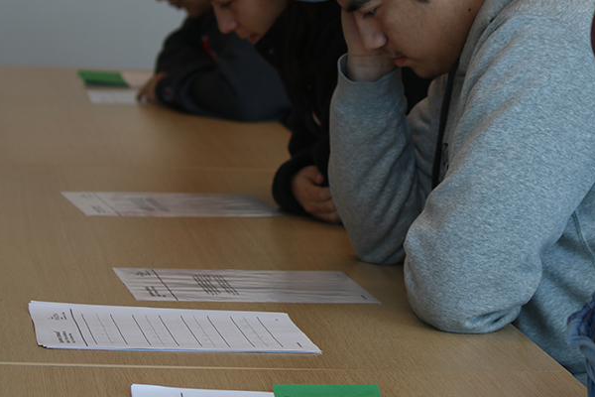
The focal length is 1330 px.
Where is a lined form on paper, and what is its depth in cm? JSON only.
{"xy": [164, 330], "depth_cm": 124.5}
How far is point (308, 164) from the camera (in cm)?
183.5
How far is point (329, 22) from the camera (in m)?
1.708
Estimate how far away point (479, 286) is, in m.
1.248
